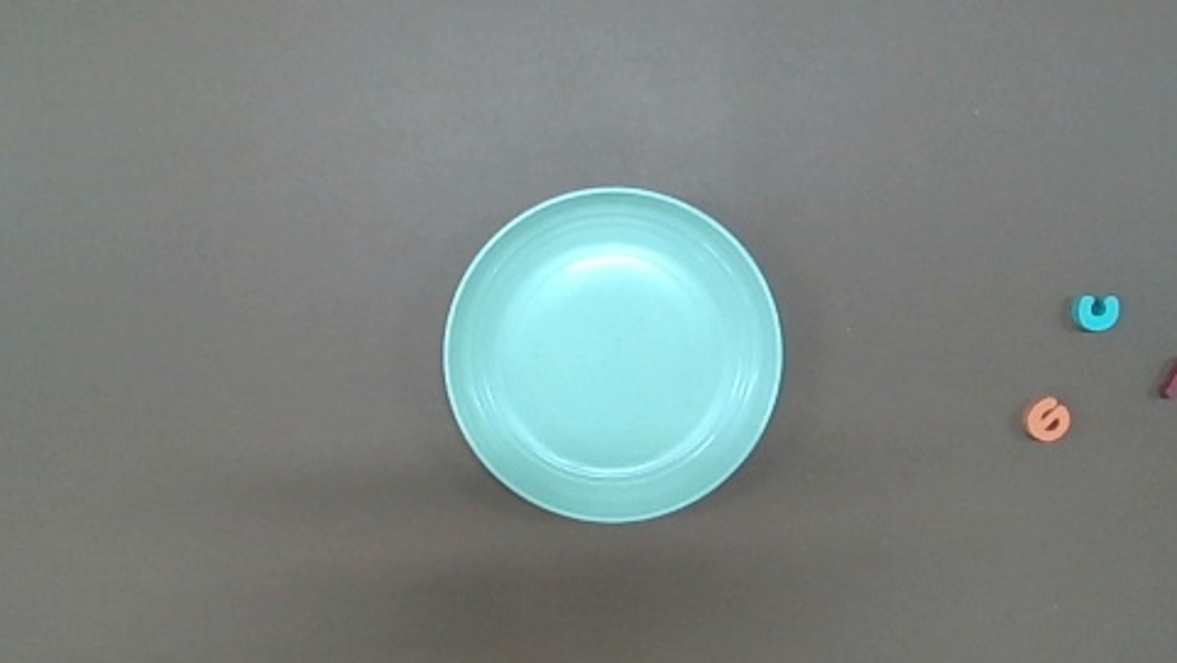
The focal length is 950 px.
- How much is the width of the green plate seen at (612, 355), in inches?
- Approx. 7.7 in
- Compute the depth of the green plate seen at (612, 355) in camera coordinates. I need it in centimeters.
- Approx. 57.0 cm
